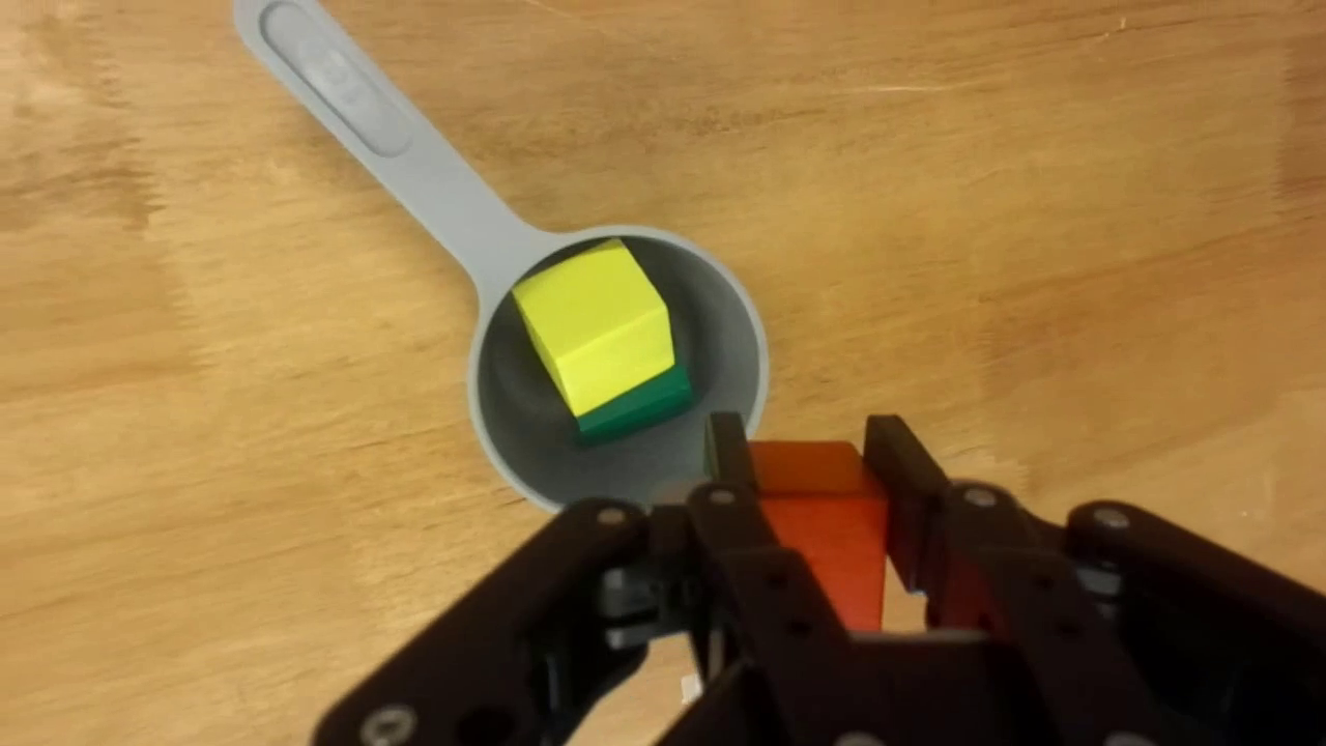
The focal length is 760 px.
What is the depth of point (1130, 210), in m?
0.31
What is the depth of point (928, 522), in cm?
13.3
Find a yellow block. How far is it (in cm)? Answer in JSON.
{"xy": [592, 307], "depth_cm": 20.8}
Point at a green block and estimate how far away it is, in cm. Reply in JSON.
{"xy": [596, 421], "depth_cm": 24.0}
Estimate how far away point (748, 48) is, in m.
0.26
